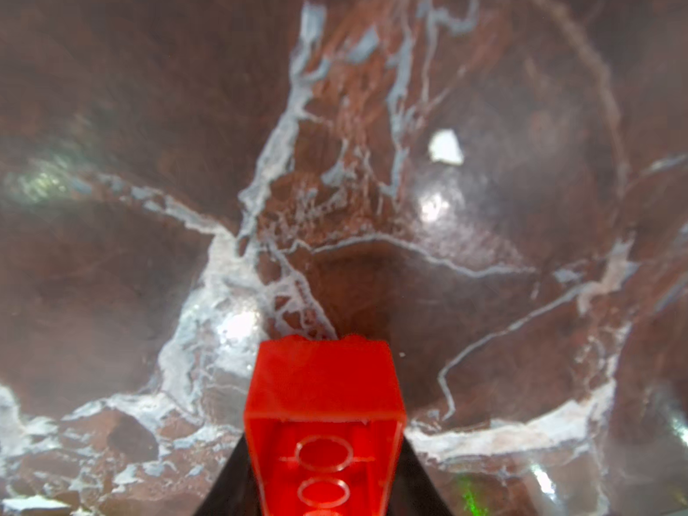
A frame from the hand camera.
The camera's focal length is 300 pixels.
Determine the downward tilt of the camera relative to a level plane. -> 60°
